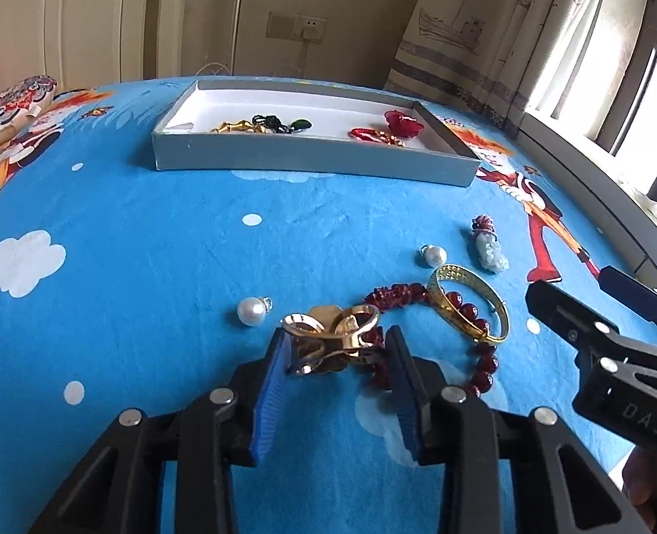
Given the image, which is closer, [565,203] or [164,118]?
[164,118]

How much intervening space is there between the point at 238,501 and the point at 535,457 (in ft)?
0.34

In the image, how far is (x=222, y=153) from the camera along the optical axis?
22.3 cm

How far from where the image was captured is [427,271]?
198 mm

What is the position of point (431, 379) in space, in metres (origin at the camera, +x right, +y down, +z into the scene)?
(0.029, 0.032, 0.081)

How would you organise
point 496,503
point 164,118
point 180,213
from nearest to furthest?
point 496,503 → point 180,213 → point 164,118

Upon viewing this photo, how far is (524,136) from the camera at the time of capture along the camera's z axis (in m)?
0.47

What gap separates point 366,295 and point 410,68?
0.72m

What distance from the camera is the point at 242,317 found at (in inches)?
5.71

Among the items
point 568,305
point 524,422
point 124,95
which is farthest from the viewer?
point 124,95

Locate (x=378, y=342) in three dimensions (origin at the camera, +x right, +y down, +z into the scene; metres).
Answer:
(0.019, 0.029, 0.116)

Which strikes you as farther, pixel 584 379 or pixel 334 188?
pixel 334 188

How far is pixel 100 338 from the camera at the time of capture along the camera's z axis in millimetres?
125

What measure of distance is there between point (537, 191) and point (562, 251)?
12.9 cm

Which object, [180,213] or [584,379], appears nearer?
[584,379]

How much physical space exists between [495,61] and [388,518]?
0.76 m

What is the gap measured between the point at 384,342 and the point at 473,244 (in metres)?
0.15

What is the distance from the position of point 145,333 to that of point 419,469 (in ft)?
0.47

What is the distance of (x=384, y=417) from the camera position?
12.9 cm

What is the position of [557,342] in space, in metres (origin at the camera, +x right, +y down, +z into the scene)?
(0.160, 0.055, 0.174)

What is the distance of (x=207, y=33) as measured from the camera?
28.03 inches

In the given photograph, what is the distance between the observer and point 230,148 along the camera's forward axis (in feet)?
0.72

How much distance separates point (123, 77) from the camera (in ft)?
2.31
